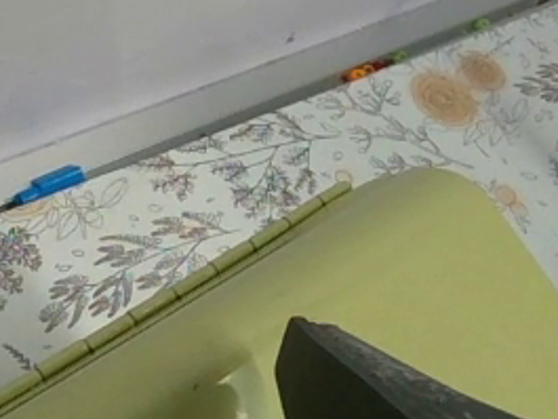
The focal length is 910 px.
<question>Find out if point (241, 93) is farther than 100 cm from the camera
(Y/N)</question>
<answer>N.</answer>
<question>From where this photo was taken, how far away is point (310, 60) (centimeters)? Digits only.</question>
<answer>54.2</answer>
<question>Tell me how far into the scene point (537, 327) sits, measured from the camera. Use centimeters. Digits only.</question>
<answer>20.2</answer>
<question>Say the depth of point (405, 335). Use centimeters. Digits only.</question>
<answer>18.8</answer>
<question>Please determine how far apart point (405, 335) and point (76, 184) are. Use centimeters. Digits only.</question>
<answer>26.5</answer>
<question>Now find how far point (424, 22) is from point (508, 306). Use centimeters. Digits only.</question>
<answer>42.3</answer>
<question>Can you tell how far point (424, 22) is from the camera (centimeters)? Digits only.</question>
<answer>60.0</answer>
